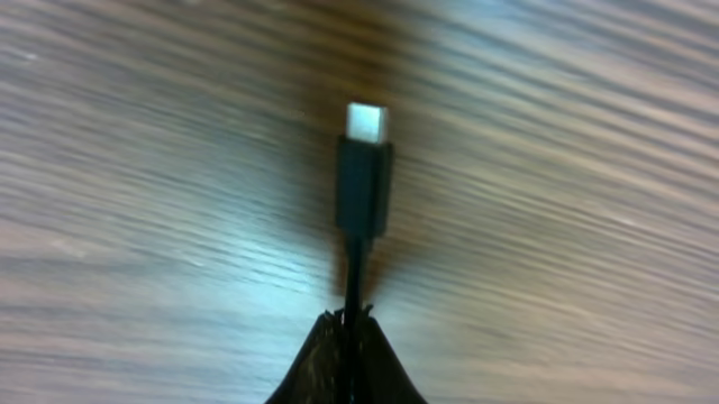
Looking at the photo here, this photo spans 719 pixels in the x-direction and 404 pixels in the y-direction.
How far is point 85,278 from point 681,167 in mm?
165

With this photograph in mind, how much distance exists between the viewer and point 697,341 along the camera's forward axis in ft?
0.386

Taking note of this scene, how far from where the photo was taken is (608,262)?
0.104 metres

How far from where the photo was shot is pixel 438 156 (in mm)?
90

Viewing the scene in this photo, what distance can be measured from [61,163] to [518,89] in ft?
0.368

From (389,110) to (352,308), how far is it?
57 mm

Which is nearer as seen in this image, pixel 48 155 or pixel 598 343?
pixel 48 155

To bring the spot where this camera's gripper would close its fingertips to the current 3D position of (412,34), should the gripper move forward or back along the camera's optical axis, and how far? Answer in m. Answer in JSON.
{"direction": "back", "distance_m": 0.017}

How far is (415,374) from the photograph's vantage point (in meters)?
0.123

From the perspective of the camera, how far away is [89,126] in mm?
86

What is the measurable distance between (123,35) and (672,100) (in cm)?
12.5

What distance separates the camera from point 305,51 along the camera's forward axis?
0.079 m

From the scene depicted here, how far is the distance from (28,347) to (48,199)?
58 millimetres

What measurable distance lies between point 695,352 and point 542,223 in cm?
7.9

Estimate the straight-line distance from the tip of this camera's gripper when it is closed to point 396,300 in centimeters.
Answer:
1.9

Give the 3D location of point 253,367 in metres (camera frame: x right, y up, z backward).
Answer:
(-0.034, -0.056, -0.121)

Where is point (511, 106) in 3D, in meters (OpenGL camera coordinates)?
(0.036, 0.022, -0.085)

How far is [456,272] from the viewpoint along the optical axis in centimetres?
10.5

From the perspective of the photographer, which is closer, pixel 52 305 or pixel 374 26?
pixel 374 26

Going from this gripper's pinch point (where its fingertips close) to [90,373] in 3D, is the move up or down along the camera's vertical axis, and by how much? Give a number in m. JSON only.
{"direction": "down", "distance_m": 0.024}

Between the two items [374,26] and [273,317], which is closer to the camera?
[374,26]

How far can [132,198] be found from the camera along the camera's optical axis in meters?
0.094

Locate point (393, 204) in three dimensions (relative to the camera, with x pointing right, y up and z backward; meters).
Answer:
(0.010, -0.001, -0.096)

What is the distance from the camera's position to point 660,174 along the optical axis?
0.092 meters

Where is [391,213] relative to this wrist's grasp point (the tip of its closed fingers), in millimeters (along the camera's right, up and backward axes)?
(9, 31, -2)
